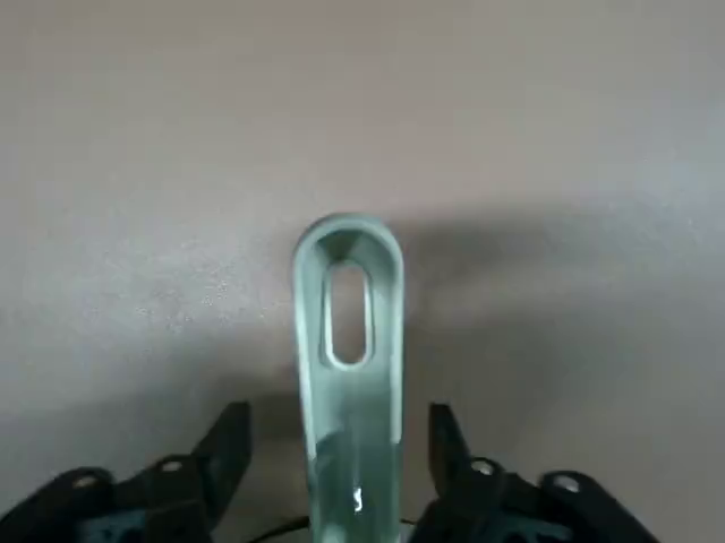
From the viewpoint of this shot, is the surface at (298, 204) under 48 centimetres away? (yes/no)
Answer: Yes
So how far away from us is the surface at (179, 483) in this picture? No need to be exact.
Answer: 10 centimetres
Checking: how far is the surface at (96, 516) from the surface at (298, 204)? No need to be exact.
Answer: 15 centimetres
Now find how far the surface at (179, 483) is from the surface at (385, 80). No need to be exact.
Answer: 19 centimetres
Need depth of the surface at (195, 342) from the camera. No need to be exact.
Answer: 21 centimetres
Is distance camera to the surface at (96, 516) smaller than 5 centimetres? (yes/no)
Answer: No
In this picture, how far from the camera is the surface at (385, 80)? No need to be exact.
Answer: 21 centimetres
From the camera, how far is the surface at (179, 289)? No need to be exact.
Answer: 21 centimetres
